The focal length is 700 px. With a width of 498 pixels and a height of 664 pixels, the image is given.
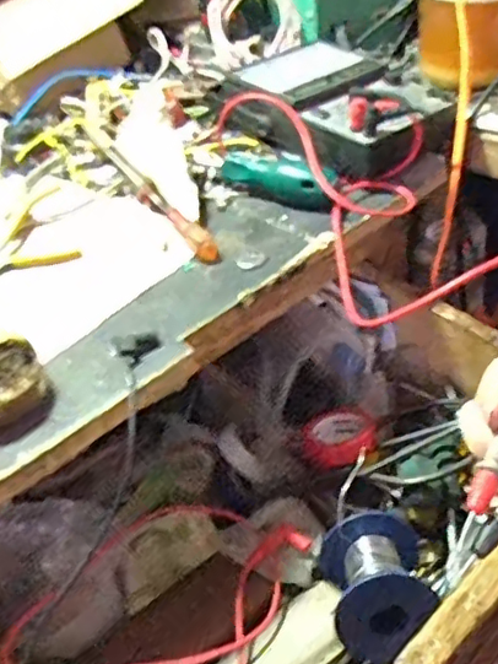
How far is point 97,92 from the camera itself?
627mm

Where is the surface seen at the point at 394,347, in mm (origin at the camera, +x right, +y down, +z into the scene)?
(122, 13, 585)

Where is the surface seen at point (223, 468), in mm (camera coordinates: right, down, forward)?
(-19, 104, 535)

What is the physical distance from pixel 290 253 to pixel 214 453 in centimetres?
16.9

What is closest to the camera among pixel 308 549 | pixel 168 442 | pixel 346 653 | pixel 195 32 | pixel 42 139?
pixel 346 653

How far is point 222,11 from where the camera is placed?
2.122ft

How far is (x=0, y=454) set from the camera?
1.220 feet

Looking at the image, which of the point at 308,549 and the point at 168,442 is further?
the point at 168,442

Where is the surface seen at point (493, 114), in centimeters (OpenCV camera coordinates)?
(19.2, -17.0, 54.5)

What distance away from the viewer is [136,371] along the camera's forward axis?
402 millimetres

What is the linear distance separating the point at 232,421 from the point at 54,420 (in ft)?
0.622

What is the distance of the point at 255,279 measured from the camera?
1.487 feet

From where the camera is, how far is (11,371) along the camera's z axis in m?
0.403

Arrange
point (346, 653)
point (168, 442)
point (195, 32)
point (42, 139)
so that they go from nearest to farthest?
point (346, 653)
point (168, 442)
point (42, 139)
point (195, 32)

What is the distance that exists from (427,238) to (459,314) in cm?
14.3

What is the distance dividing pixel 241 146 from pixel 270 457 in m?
0.250

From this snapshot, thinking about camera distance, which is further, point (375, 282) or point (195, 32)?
point (195, 32)

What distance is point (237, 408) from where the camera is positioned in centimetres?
55.1

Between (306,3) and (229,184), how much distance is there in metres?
0.229

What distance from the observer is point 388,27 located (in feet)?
2.207

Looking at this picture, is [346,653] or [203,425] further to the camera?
[203,425]

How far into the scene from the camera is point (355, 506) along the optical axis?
50.9cm

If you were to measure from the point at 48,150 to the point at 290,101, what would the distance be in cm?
22.0
